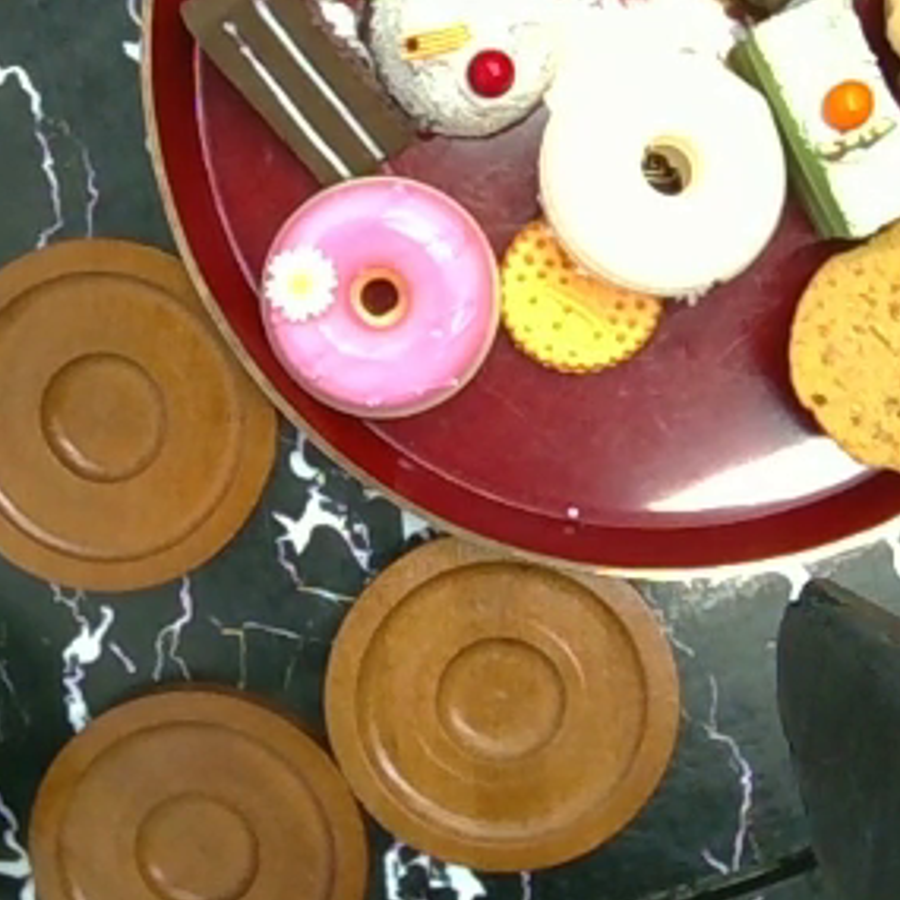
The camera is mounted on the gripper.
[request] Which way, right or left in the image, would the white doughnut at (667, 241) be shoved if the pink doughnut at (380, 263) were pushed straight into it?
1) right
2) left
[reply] 1) right
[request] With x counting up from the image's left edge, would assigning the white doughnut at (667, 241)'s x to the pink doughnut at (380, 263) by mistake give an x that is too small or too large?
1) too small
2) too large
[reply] 2) too large
